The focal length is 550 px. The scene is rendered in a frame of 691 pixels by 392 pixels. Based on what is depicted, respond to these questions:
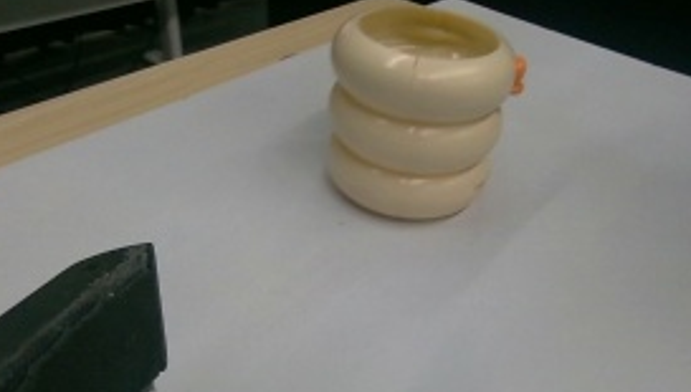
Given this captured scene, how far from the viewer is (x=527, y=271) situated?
0.302 m

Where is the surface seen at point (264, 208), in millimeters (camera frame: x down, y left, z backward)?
(8, 47, -329)

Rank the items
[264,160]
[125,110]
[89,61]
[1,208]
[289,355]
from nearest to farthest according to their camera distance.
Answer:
[289,355] < [1,208] < [264,160] < [125,110] < [89,61]

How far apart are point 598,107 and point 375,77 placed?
11.57 inches

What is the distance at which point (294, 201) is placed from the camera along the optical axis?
1.105ft

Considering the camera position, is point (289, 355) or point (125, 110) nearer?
point (289, 355)

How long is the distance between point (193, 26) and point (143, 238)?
2.168 meters

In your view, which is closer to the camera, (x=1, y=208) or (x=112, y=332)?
(x=112, y=332)

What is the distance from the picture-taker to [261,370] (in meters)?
0.239

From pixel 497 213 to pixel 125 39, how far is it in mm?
2085

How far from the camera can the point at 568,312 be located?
0.913 ft

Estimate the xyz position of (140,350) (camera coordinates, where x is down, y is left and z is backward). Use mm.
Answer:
(22, 29, -79)

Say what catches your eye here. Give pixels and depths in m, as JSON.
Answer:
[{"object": "cup", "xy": [421, 115], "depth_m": 0.280}]

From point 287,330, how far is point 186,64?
1.130 feet

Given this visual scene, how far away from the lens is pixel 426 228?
32.5 centimetres

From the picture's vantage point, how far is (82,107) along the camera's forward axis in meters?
0.446

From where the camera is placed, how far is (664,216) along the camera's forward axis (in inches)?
13.99

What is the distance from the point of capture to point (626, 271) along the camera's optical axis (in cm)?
30.8
